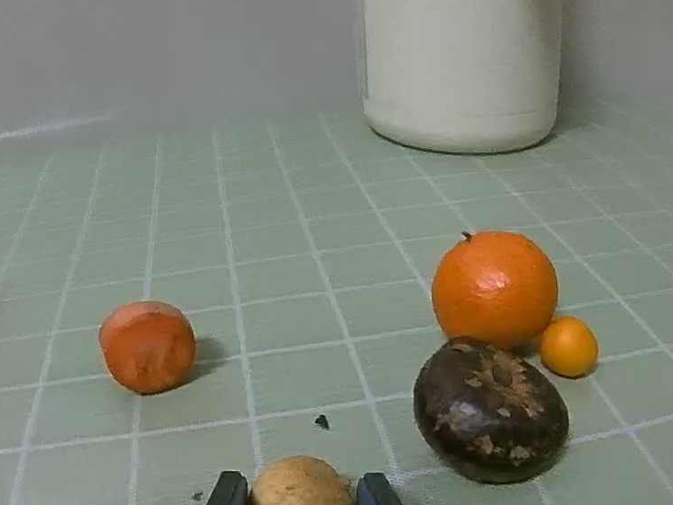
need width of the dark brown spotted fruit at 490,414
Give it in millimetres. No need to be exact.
approximately 43 mm
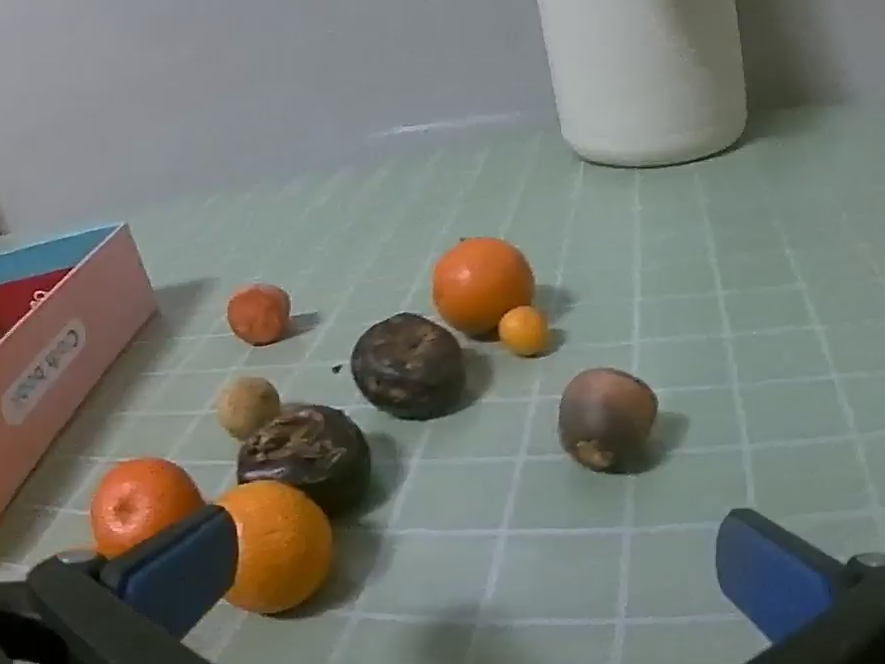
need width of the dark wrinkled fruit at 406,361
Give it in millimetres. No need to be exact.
approximately 43 mm
